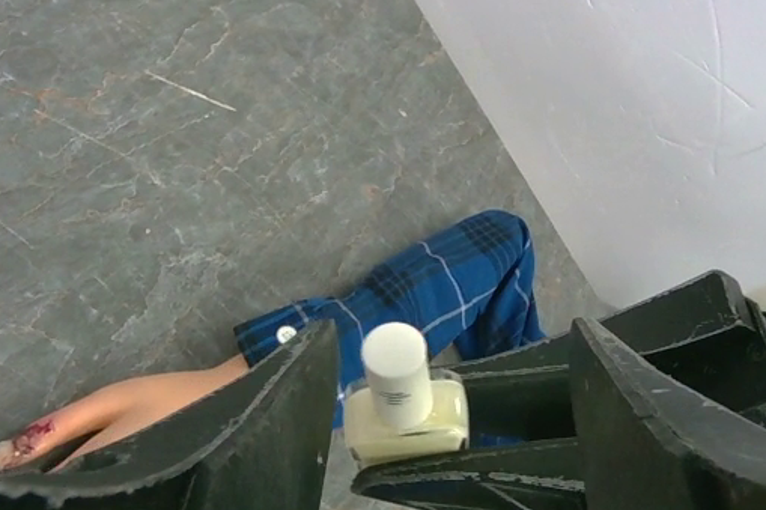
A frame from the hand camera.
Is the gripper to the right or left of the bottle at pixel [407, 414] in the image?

right

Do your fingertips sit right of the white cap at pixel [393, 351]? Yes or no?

Yes.

